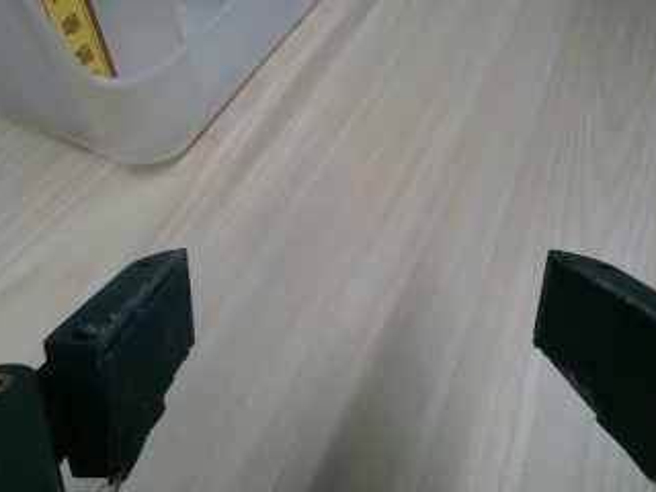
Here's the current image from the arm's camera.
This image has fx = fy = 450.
Operator: depth of point (630, 142)
Robot: 213 mm
Operator: How far is point (25, 249) from where the picture was taken?
Robot: 166 mm
Operator: From the camera's point of view, is point (538, 76) or point (359, 408) farther away?
Robot: point (538, 76)
Operator: Guess how far point (255, 277) is from the lens.
Robot: 166 mm
Operator: What is the distance between the camera and point (132, 91)?
Robot: 143 mm
Operator: Estimate the distance that separates point (156, 101) and point (25, 249).
Robot: 76 mm
